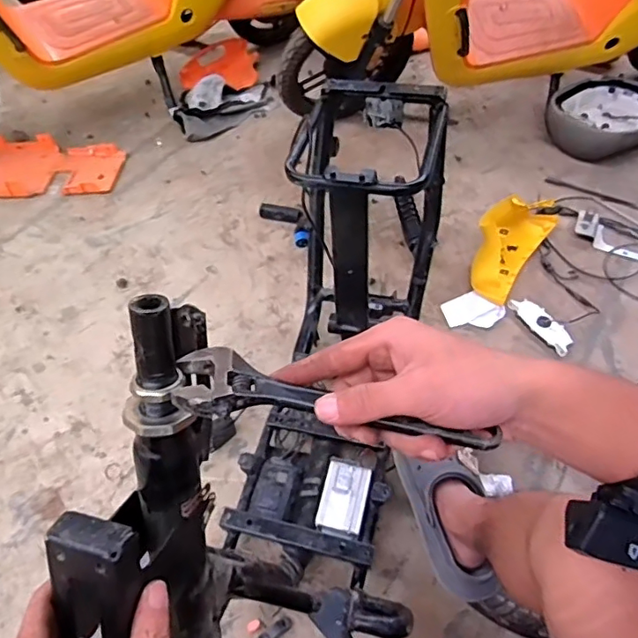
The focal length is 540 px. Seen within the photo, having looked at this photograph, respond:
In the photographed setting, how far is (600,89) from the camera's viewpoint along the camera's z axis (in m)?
1.61

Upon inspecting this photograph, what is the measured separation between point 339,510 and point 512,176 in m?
1.05

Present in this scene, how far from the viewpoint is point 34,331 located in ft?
3.71

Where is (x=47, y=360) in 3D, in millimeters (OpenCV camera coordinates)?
(-543, 84, 1086)

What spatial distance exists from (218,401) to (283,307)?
856mm

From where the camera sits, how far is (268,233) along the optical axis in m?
1.33

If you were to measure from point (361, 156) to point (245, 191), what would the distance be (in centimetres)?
37.8

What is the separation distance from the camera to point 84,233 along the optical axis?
132.4 centimetres

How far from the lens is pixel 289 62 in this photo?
1.39 metres

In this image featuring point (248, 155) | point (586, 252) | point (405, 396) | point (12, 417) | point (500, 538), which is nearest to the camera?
point (405, 396)

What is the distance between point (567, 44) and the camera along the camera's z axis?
144.8 cm

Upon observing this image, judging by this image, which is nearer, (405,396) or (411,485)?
(405,396)

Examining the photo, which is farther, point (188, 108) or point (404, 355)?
point (188, 108)

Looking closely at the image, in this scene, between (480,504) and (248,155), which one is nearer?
(480,504)

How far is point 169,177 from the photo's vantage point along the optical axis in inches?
57.54

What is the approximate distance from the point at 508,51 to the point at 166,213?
994 mm

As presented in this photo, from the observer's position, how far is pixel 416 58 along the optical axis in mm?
1866

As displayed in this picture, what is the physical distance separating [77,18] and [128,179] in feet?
1.55

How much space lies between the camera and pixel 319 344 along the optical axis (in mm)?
1109

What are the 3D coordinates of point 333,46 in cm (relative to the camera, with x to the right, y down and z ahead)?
(3.6, -66.6, 132.8)

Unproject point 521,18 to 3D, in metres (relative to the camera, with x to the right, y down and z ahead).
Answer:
(0.550, -0.816, 1.478)

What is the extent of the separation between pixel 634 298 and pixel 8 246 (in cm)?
145.4

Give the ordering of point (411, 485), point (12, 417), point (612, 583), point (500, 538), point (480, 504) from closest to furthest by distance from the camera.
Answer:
point (612, 583), point (500, 538), point (480, 504), point (411, 485), point (12, 417)
